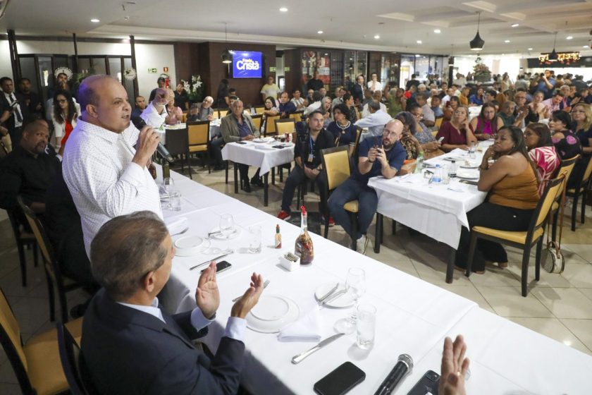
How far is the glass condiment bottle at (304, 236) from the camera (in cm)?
183.6
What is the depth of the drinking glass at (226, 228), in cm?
214.8
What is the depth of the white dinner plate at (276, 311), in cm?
143.2
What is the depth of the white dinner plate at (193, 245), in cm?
199.9
